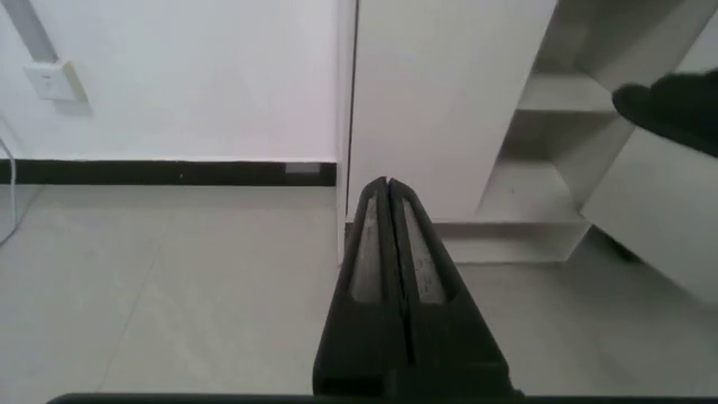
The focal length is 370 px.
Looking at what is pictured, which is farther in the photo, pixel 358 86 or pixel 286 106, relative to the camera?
pixel 286 106

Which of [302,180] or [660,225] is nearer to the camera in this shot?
[660,225]

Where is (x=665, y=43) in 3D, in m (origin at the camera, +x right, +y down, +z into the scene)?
(0.406, -0.214, 0.479)

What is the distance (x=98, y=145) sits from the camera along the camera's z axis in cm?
71.2

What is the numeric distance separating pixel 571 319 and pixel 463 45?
20.07 inches

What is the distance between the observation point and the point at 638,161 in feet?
1.713

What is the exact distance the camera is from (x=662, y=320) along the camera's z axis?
2.137 ft

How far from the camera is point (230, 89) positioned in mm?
664

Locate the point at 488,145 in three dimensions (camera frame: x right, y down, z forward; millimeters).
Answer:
(183, -85, 513)

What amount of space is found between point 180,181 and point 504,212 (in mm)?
643

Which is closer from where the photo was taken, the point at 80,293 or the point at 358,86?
the point at 358,86

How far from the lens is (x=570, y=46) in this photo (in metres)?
0.653

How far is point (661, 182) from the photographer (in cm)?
50.4

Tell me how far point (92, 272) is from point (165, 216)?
15.4cm

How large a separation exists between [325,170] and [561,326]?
529mm

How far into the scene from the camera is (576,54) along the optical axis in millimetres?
648

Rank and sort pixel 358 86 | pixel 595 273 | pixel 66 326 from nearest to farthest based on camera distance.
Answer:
pixel 358 86
pixel 66 326
pixel 595 273

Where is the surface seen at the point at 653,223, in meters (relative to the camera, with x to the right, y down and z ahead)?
(0.430, 0.027, 0.528)

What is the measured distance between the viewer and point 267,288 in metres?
0.626

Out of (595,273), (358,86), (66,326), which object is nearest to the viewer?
(358,86)

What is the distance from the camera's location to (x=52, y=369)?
511mm

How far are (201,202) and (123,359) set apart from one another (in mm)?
321

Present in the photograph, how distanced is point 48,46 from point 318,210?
530 millimetres
